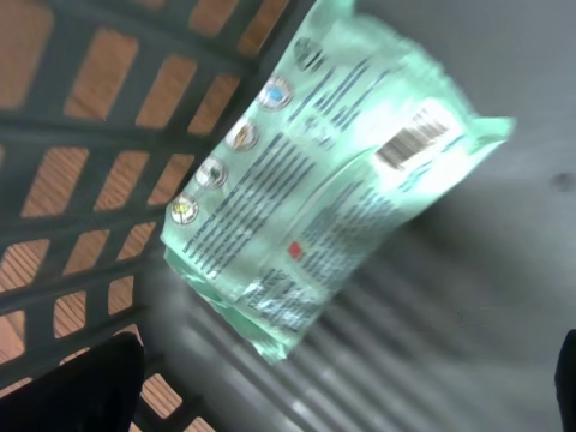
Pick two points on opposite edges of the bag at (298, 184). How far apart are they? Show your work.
Actual span ≈ 12.6 cm
Edge pixels: (195, 290), (426, 55)
Span in pixels = √((426 - 195)² + (290 - 55)²) = 330 px
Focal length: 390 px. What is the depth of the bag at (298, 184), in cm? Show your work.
Depth = focal length · actual span / span in pixels = 390 · 12.6 / 330 = 14.9 cm
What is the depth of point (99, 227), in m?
0.14
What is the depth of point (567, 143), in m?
0.14
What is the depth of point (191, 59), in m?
0.12
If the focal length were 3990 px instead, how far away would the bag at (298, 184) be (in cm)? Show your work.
Depth = focal length · actual span / span in pixels = 3990 · 12.6 / 330 = 152.3 cm
